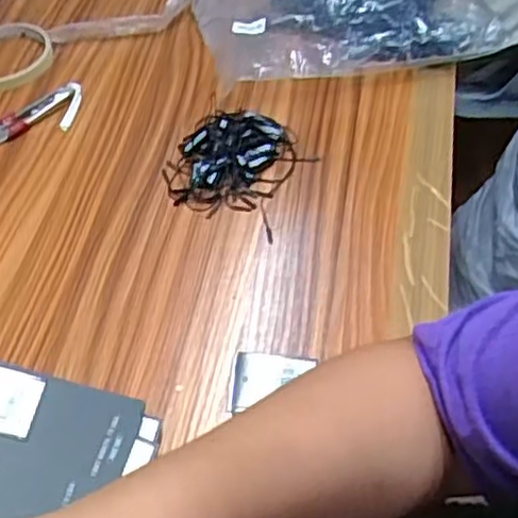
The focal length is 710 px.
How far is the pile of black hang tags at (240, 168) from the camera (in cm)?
55.4
